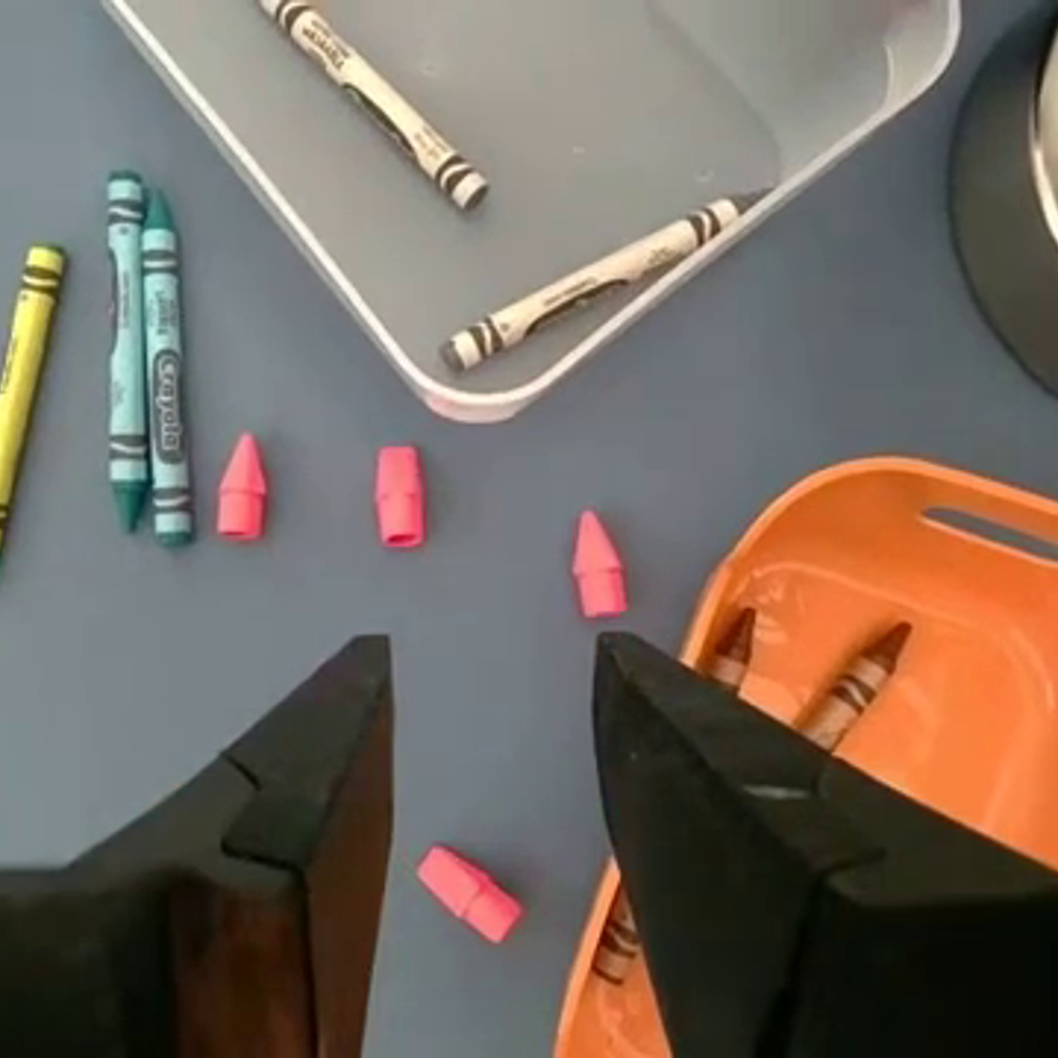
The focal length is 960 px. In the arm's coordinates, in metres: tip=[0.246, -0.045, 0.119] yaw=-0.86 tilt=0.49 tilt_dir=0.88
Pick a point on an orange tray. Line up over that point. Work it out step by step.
Orange tray: pixel (938, 733)
Going straight down, the gripper lands at: (498, 659)
Gap right in the picture ≈ 0.103 m
Gap up in the picture ≈ -0.016 m
Picture right, in the arm's axes = (cos(yaw), sin(yaw)) = (cos(-0.86), sin(-0.86)) = (0.652, -0.758)
Picture up, in the arm's axes = (-sin(yaw), cos(yaw)) = (0.758, 0.652)
Move = gap right · picture right + gap up · picture up = 0.103 · (0.652, -0.758) + (-0.016) · (0.758, 0.652) = (0.055, -0.089) m
Goal = tip + move = (0.246, -0.045) + (0.055, -0.089) = (0.301, -0.134) m
Length of the move = √(0.055² + (-0.089)²) = 0.105 m
Lined up before the move (within 0.02 m)? 0.105 ≥ 0.02, so no
